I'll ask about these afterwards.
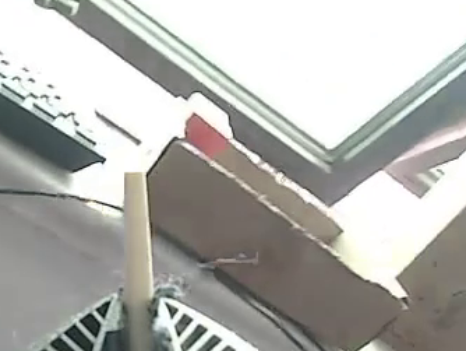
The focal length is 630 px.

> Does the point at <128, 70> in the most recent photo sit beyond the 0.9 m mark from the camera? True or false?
false
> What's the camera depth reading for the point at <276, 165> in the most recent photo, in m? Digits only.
0.793
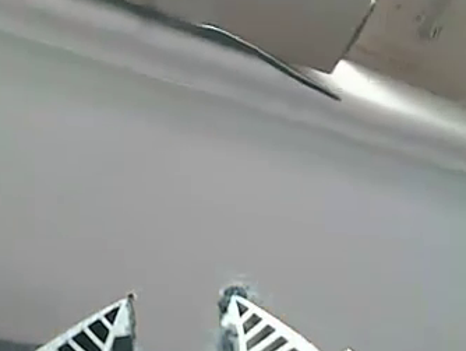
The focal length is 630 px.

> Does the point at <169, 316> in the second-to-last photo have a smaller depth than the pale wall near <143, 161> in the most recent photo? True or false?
true
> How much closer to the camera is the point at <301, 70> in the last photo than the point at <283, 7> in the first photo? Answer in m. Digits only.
0.335
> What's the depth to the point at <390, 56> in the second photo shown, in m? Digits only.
0.488
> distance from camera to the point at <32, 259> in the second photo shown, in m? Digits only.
0.431
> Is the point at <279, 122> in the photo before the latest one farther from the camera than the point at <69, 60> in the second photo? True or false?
true
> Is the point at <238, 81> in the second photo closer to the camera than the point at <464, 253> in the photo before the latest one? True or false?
true
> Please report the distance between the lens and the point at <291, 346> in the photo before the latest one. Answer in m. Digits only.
0.399
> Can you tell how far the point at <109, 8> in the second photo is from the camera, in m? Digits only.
0.337
